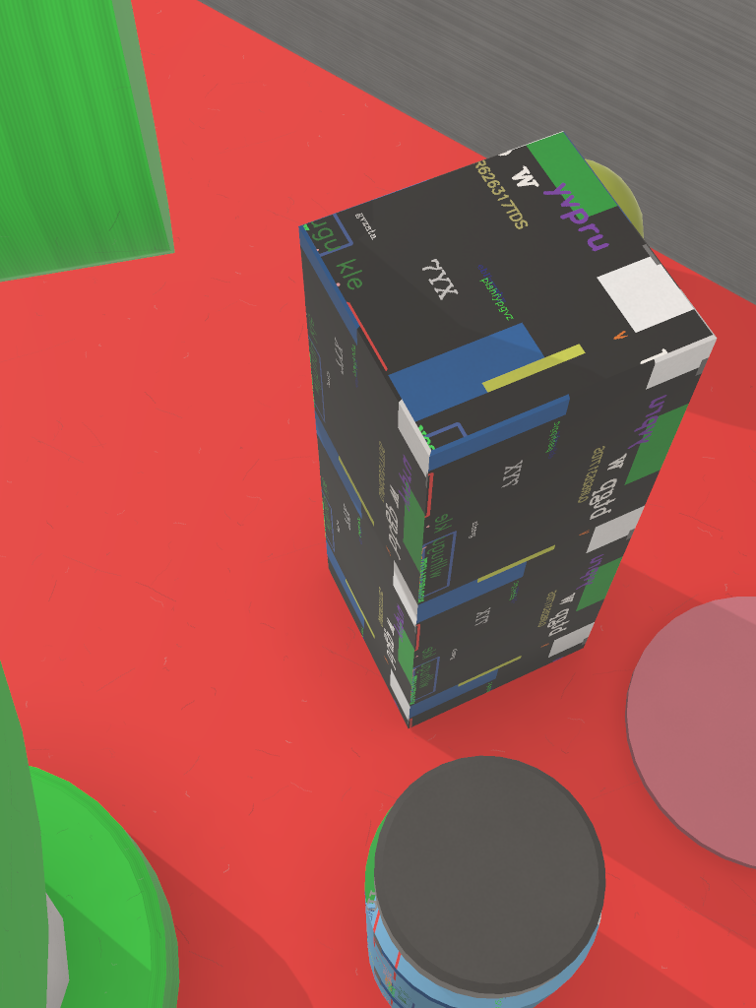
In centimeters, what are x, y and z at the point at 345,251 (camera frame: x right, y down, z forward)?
(-0.8, -6.0, 28.1)

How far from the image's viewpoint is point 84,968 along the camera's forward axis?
0.360 metres

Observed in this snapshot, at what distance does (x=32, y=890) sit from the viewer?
0.265 m

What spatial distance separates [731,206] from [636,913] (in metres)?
0.693

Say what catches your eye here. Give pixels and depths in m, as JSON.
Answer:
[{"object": "jar", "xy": [481, 888], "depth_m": 0.278}]

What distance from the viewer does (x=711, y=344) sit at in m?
0.271

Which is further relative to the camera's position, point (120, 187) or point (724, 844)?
point (724, 844)

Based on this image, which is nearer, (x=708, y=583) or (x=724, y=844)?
(x=724, y=844)

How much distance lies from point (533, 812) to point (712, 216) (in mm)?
786

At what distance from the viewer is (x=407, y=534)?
1.003 ft

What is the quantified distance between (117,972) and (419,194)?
246 millimetres

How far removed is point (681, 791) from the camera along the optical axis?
0.416 meters

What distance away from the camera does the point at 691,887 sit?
15.94 inches

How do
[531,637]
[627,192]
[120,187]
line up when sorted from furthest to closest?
[627,192] → [531,637] → [120,187]

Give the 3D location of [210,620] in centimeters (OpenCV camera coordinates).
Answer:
(-6.4, 4.5, 45.1)

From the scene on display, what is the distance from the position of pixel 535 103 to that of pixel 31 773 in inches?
30.98

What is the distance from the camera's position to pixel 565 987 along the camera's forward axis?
1.279 ft

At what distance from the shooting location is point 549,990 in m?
0.286
